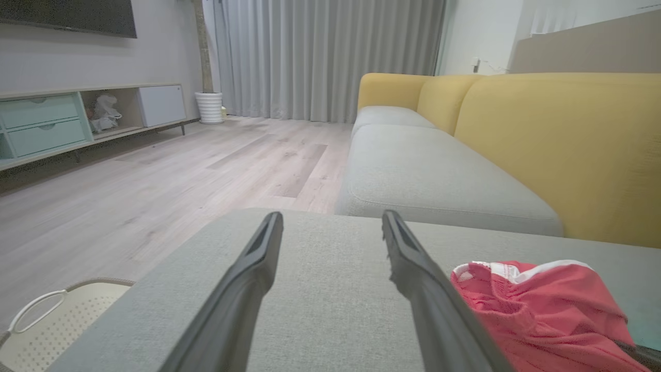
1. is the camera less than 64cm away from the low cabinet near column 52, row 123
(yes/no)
No
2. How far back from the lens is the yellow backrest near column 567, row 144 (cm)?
65.9cm
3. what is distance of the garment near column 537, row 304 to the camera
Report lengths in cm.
23.3cm
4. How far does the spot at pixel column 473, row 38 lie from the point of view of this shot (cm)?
211.1cm
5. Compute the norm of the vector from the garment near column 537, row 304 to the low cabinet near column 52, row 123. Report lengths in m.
2.273m
